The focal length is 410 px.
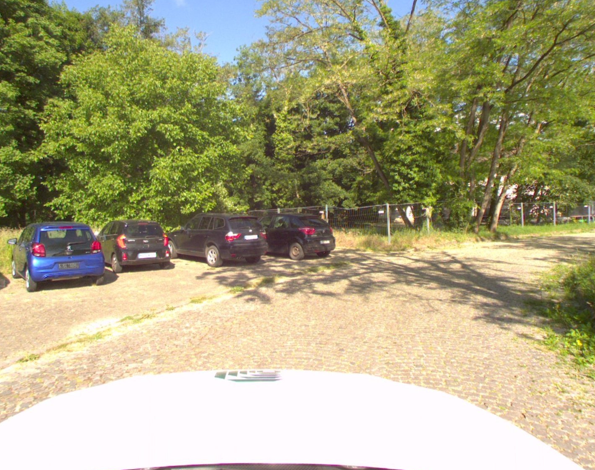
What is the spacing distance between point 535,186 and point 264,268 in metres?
27.1

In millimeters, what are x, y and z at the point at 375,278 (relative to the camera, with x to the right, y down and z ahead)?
(1824, 1023, 10356)

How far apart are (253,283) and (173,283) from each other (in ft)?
6.28

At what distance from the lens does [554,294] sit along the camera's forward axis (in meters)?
8.51

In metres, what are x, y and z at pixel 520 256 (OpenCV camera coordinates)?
(7.51, 0.67, 15.23)

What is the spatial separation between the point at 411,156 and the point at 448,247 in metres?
4.53

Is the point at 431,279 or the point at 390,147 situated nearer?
the point at 431,279

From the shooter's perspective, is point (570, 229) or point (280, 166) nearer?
point (570, 229)

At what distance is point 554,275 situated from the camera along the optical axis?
10678mm

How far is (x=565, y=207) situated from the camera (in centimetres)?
3020

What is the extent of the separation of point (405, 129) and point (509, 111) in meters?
5.04

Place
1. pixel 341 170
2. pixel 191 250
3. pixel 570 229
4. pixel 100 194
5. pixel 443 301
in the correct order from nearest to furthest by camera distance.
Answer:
1. pixel 443 301
2. pixel 191 250
3. pixel 100 194
4. pixel 570 229
5. pixel 341 170

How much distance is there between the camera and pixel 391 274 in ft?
36.4

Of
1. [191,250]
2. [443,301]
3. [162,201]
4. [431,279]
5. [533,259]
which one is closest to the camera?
[443,301]

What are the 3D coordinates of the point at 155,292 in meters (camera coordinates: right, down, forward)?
(-3.06, 1.21, 8.34)

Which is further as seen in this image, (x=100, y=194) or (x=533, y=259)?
(x=100, y=194)

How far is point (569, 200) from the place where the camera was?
1185 inches

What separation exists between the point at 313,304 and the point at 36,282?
570cm

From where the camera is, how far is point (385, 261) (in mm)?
13878

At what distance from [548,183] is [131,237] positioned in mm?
30068

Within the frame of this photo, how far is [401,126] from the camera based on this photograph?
19.9 meters

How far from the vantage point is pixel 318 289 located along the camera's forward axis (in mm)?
8724

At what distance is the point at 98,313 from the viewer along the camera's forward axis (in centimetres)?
648
